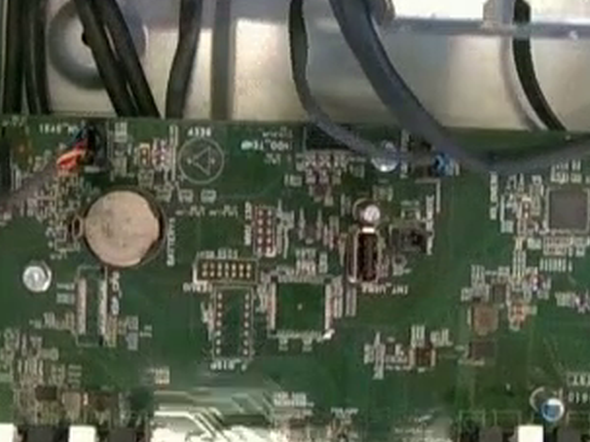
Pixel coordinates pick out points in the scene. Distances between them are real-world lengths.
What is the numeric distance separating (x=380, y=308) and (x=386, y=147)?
0.146 feet

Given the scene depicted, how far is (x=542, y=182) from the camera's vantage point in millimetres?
215

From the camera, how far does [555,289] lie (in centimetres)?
21.6

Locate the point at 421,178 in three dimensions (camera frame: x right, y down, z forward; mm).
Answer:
(35, -12, 214)

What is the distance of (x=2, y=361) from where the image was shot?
8.28 inches

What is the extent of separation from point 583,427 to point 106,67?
0.17 m

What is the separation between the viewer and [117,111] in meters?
0.22

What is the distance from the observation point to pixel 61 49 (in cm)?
22.4

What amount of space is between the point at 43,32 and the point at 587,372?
0.601ft

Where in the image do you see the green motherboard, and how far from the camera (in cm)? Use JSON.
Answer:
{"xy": [295, 324], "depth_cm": 21.3}

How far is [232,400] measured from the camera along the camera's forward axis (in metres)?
0.21

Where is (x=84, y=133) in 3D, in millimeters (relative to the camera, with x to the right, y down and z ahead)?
(-53, -22, 193)

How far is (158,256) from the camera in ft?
0.69

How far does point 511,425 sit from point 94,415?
0.12 m

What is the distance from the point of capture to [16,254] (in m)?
0.21
